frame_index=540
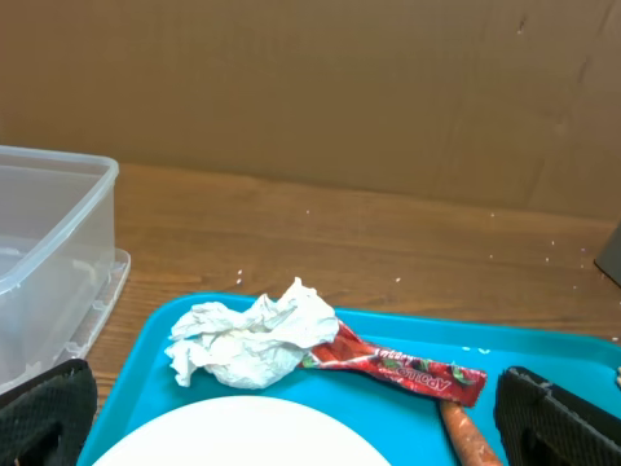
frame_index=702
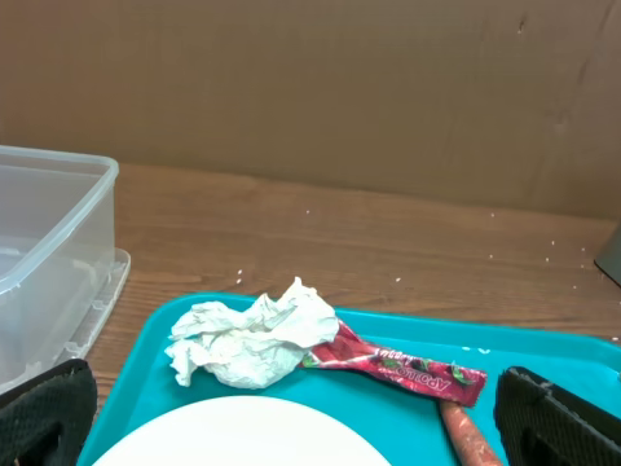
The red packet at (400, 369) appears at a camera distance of 0.292 metres.
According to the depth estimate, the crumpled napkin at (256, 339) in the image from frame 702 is 0.274 metres from the camera.
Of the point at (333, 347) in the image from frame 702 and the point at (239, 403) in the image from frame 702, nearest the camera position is the point at (239, 403) in the image from frame 702.
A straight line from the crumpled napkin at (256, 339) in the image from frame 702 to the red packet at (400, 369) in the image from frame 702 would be 0.102 metres long.
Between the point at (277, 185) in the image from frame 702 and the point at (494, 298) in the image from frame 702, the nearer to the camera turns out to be the point at (494, 298) in the image from frame 702.
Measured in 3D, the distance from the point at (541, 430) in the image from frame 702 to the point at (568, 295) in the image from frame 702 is 0.439 metres.
